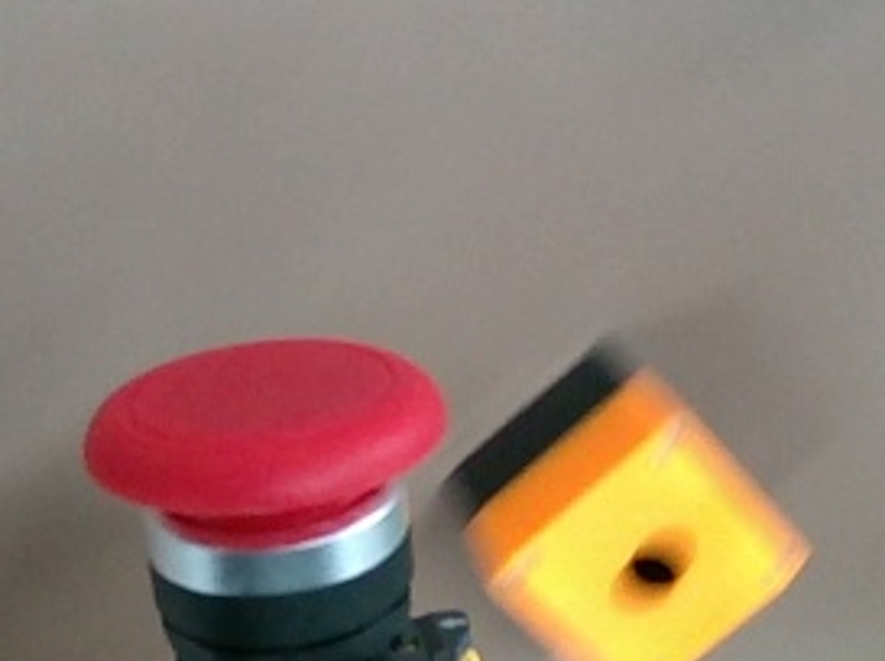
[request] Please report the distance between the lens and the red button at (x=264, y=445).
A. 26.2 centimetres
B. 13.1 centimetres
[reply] B. 13.1 centimetres
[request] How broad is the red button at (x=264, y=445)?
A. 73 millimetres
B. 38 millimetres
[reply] B. 38 millimetres
